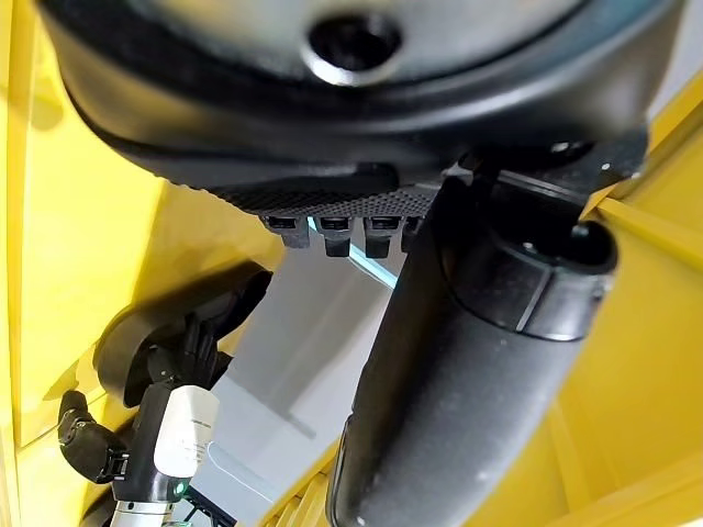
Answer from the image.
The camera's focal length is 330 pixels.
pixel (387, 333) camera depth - 7 cm.
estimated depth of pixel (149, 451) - 30 cm.
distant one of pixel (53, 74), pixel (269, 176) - Pixel (53, 74).
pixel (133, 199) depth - 27 cm.
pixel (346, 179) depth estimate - 6 cm.
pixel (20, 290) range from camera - 24 cm.
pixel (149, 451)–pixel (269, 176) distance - 35 cm.
